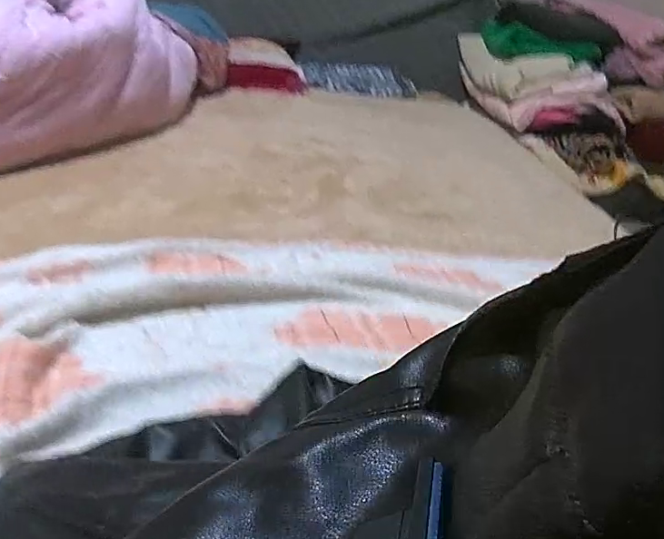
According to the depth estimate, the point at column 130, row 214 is 71.2 centimetres from the camera.
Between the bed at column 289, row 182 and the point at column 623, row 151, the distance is 120.3 centimetres.
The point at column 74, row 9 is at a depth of 88.1 centimetres.
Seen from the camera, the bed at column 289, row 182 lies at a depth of 88.8 centimetres.
